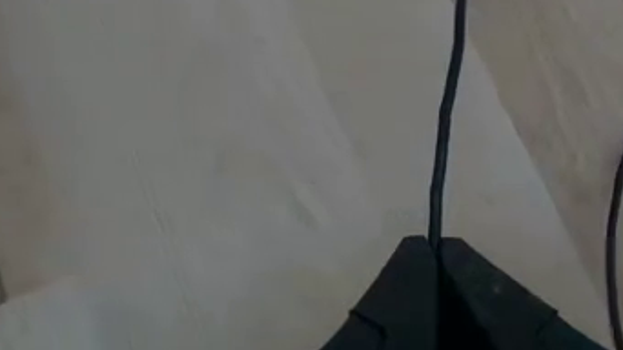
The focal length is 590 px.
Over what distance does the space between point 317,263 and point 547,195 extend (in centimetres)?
6.5

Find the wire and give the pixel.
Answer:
[456, 48]

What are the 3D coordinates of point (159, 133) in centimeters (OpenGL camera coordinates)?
(-4.4, 1.2, -17.9)

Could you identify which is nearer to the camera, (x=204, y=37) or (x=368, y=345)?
(x=368, y=345)

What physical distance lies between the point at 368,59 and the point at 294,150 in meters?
0.034

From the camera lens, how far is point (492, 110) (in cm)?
15.9

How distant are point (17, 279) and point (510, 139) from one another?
0.147 metres

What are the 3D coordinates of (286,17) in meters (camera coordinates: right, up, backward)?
(-0.007, 0.046, -0.175)

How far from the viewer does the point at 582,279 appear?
5.87 inches

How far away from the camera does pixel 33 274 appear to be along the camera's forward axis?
18.2 cm

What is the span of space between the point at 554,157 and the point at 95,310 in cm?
13.5

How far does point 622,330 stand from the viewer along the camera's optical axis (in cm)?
14.6

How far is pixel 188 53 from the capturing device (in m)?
0.180

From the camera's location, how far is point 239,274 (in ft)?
0.555

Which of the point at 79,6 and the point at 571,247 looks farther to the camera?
the point at 79,6

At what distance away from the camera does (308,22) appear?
0.173 m

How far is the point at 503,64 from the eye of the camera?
6.29 inches

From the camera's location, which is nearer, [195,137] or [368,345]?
[368,345]
